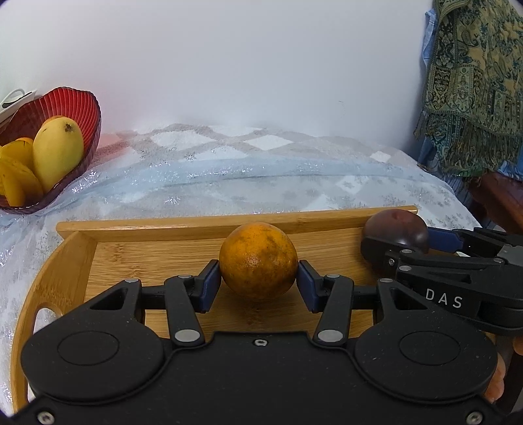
(1) So that the arms' paths don't cross, which object should the left-hand arm in the image handle, the orange at (258, 257) or the yellow mango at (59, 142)?
A: the yellow mango B: the orange
Solution: A
(2) Trimming the image upward from its lower edge, which of the yellow mango or the orange at (258, 257) is the last to be trimmed off?
A: the orange B: the yellow mango
Solution: B
(3) A horizontal scan of the image sees the orange at (258, 257) before the yellow mango. At which edge, left or right, does the scan finish?
A: left B: right
Solution: A
(4) If the only one of the orange at (258, 257) and the yellow mango left unmoved is the one nearest the lens, is the yellow mango left unmoved?
A: yes B: no
Solution: B
